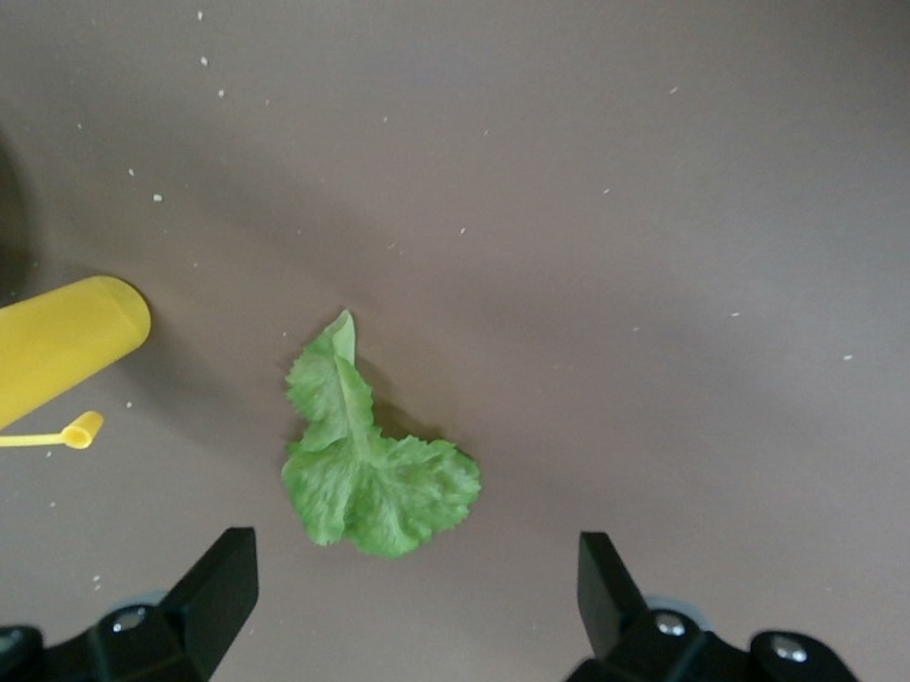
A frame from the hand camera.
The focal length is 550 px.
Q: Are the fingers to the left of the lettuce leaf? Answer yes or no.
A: No.
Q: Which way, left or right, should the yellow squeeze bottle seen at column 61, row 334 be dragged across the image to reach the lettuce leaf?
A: Right.
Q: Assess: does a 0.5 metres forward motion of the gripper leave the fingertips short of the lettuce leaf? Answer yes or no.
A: No.
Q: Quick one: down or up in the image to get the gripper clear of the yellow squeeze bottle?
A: Down.
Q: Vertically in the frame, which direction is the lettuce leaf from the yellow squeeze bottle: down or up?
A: Down.
